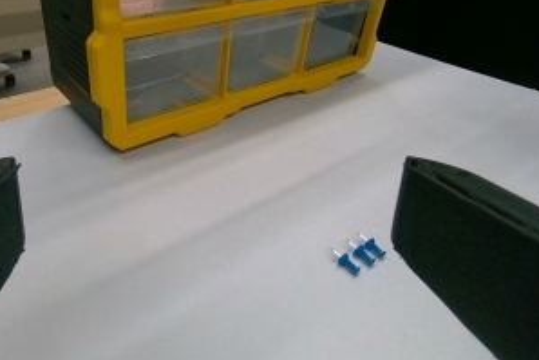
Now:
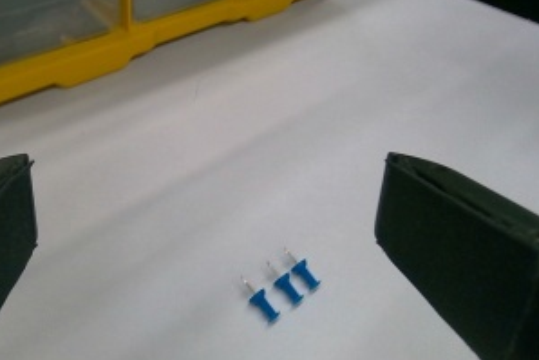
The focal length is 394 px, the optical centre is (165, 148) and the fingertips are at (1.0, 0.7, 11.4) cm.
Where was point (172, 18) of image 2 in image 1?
[252, 90]
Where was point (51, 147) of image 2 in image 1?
[179, 173]
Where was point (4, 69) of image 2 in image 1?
[146, 121]
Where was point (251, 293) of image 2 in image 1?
[338, 257]
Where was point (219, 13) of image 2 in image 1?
[284, 86]
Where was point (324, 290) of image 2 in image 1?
[389, 258]
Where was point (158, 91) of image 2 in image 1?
[247, 139]
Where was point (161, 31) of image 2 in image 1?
[245, 98]
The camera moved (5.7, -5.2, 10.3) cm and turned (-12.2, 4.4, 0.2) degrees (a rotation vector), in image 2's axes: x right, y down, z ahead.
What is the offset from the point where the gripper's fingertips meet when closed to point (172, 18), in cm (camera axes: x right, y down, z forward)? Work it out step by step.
Match in image 1: (252, 90)
Lens distortion: small
With the camera's turn undone = (252, 90) rotated by (12.2, -4.4, -0.2) degrees = (224, 1)
Parallax in x = 224 − 172 = 52 px
Pixels from centre = 224 − 165 = 59 px
Depth = (focal length × move right − pixels from centre × move ahead) / parallax = (394 × 5.7 − 59 × 10.3) / 52 = (2245.8 − 607.7) / 52 = 1638.1 / 52 = 31.5 cm
Right of the camera = (x − centre x) × depth / focal length = (172 − 165) × 31.5 / 394 = 0.6 cm
Down from the camera = (y − centre y) × depth / focal length = (18 − 148) × 31.5 / 394 = -10.4 cm
Offset = (right, down, depth) − fingertips = (0.6, -10.4, 31.5) − (1.0, 0.7, 11.4) = (-0.4, -11.1, 20.1) cm
Between the fingers? no
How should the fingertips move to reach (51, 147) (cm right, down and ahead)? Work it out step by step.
Match in image 1: (179, 173)
Lens distortion: small
With the camera's turn undone = (179, 173) rotated by (12.2, -4.4, -0.2) degrees = (149, 89)
Parallax in x = 149 − 51 = 98 px
Pixels from centre = 149 − 165 = -16 px
Depth = (focal length × move right − pixels from centre × move ahead) / parallax = (394 × 5.7 − (-16) × 10.3) / 98 = (2245.8 − (-164.8)) / 98 = 2410.6 / 98 = 24.6 cm
Right of the camera = (x − centre x) × depth / focal length = (51 − 165) × 24.6 / 394 = -7.1 cm
Down from the camera = (y − centre y) × depth / focal length = (147 − 148) × 24.6 / 394 = -0.1 cm
Offset = (right, down, depth) − fingertips = (-7.1, -0.1, 24.6) − (1.0, 0.7, 11.4) = (-8.1, -0.8, 13.2) cm
Between the fingers? no
